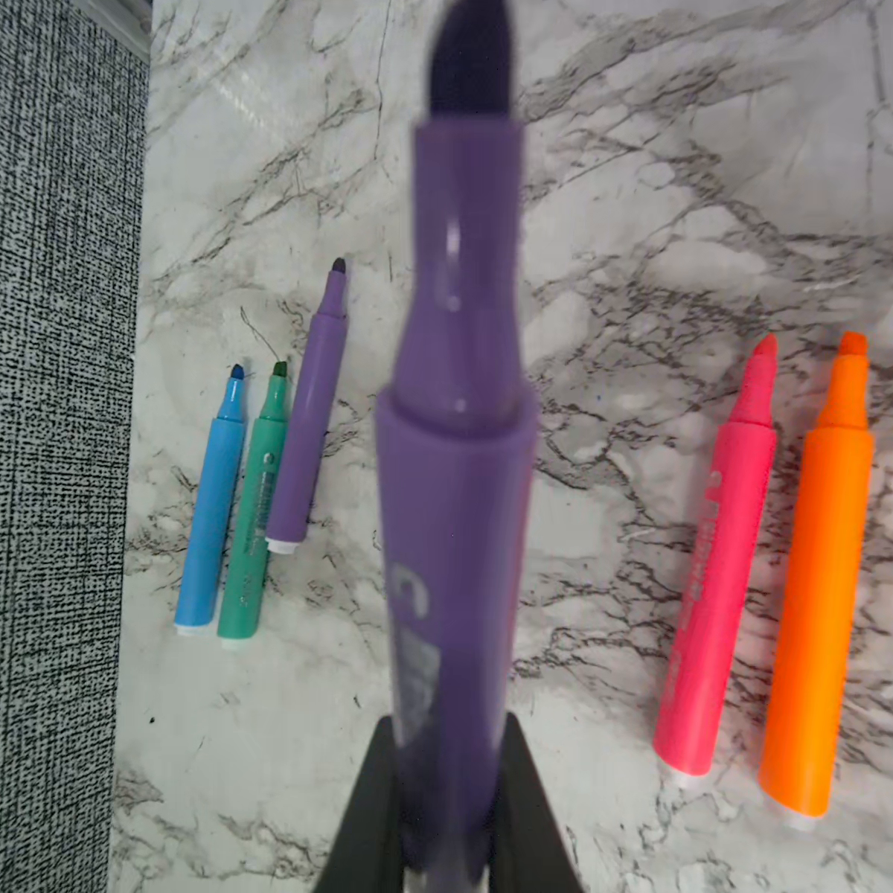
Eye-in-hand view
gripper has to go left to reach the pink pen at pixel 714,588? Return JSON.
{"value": false}
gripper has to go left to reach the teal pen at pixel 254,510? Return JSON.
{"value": true}
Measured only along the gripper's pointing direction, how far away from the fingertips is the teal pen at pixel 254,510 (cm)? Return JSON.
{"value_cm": 12.8}
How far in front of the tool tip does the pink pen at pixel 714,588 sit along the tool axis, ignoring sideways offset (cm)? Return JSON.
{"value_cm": 4.9}
